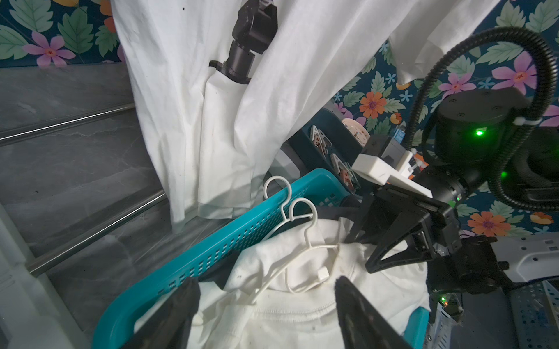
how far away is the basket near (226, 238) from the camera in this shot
21.8 centimetres
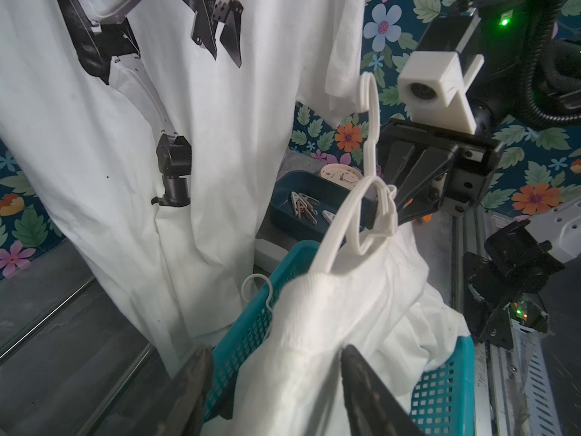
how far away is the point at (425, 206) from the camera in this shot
23.3 centimetres
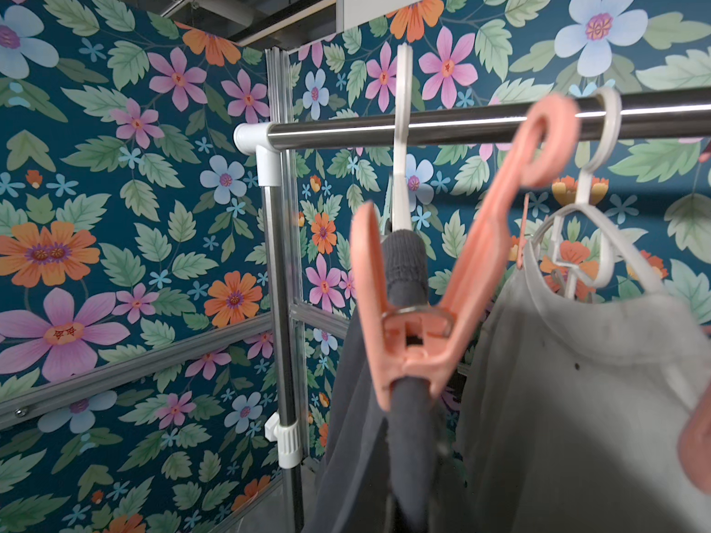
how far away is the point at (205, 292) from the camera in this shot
67.4 centimetres
